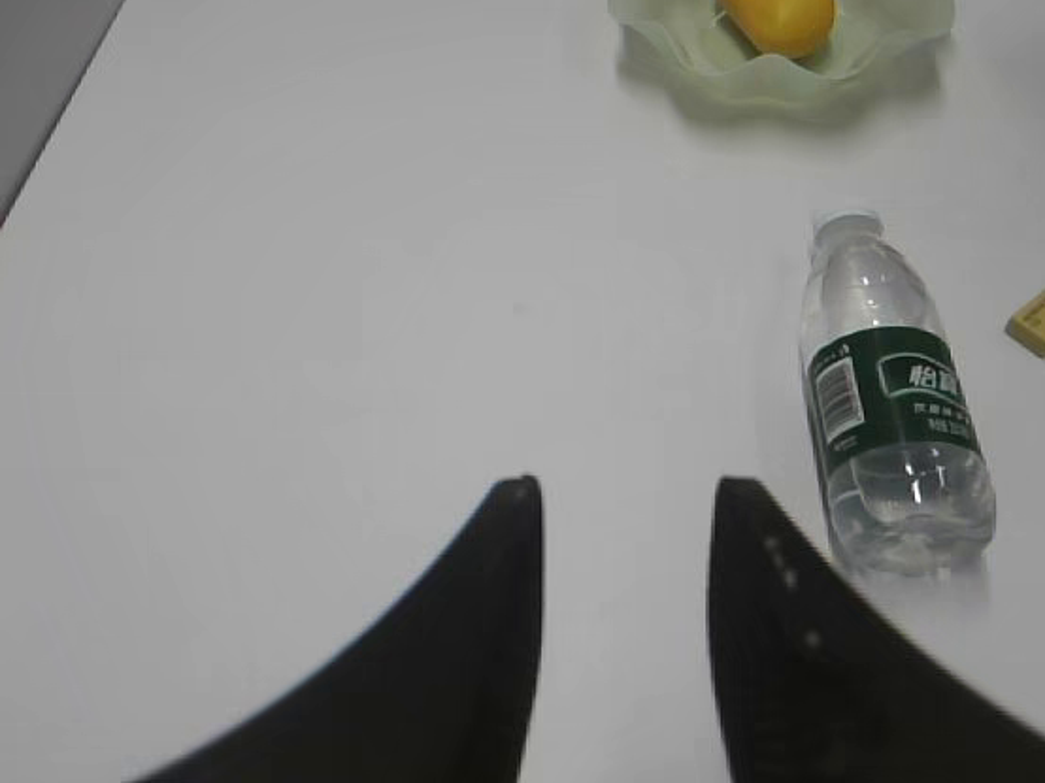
(1) If rows were numbered upward starting from the bottom edge, which of the yellow eraser or the bottle seen at (x=908, y=491) would be in a higher-numbered row?
Solution: the yellow eraser
(2) If a hand at the photo's centre reaches for the yellow eraser, does it go left or right?
Solution: right
(3) If the photo were rotated 360 degrees, which side would the yellow eraser end up on, left or right?
Solution: right
(4) In the sentence 'the bottle seen at (x=908, y=491) is ___ than the yellow eraser', which word makes the sentence false, bigger or smaller?
Solution: smaller
(5) Which should you avoid if you want the larger object, the yellow eraser or the bottle seen at (x=908, y=491)?
Solution: the yellow eraser
